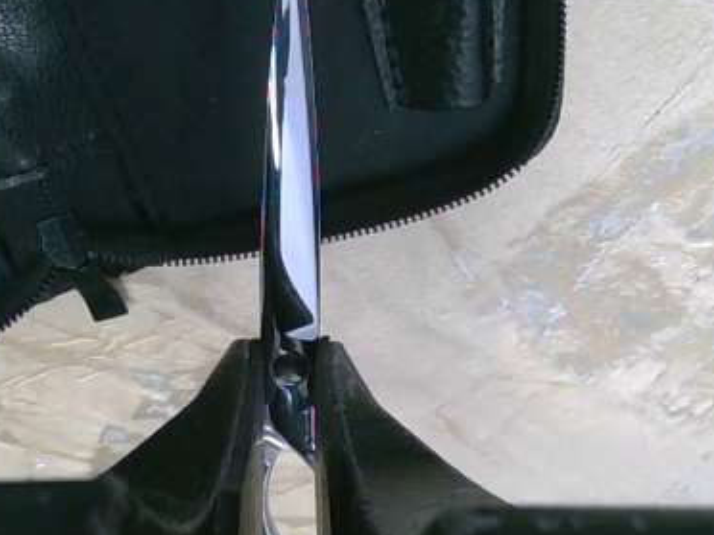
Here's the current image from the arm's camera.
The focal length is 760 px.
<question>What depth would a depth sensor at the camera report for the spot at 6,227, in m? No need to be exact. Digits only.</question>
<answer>0.15</answer>
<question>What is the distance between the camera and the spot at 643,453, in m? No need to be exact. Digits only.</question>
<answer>0.29</answer>
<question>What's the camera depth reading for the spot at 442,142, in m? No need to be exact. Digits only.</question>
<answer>0.16</answer>
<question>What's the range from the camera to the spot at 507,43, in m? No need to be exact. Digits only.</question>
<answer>0.15</answer>
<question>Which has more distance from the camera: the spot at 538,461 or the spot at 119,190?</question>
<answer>spot at 538,461</answer>
